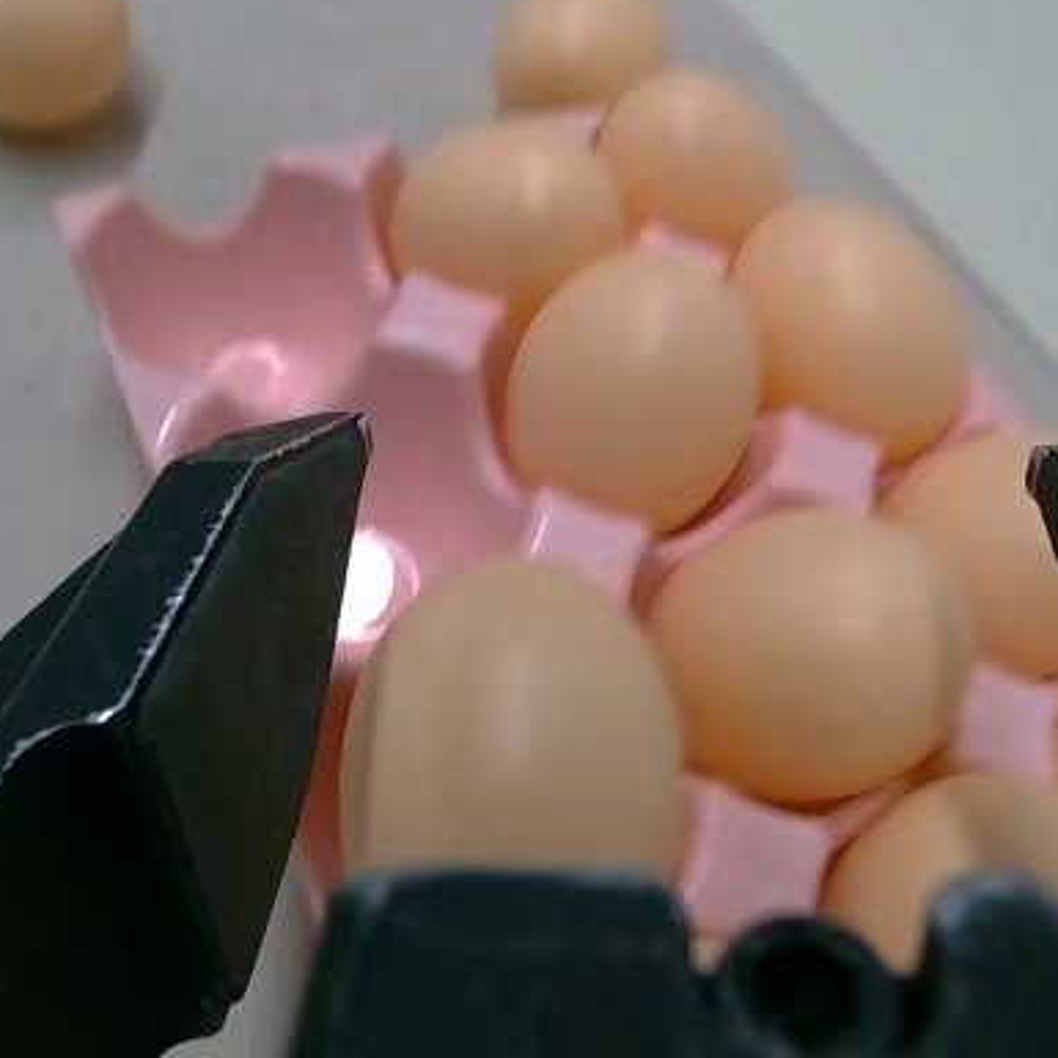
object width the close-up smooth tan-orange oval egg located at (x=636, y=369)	3.9 centimeters
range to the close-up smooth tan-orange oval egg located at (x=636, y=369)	16.7 centimeters
